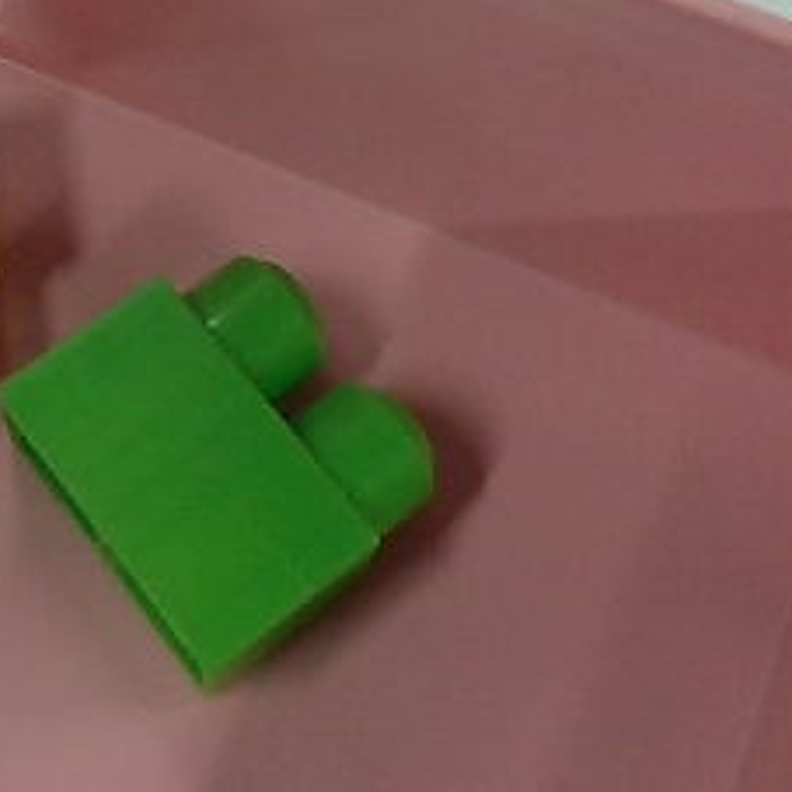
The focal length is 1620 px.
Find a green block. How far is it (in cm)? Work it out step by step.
Location: (228, 511)
Edge pixels: (120, 304), (334, 588)
Span in pixels = √((334 - 120)² + (588 - 304)²) = 356 px
Physical span ≈ 6.4 cm
Depth = focal length × physical span / span in pixels = 1620 × 6.4 / 356 = 29.1 cm
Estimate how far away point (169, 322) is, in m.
0.296
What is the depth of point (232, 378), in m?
0.291
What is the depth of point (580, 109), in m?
0.271
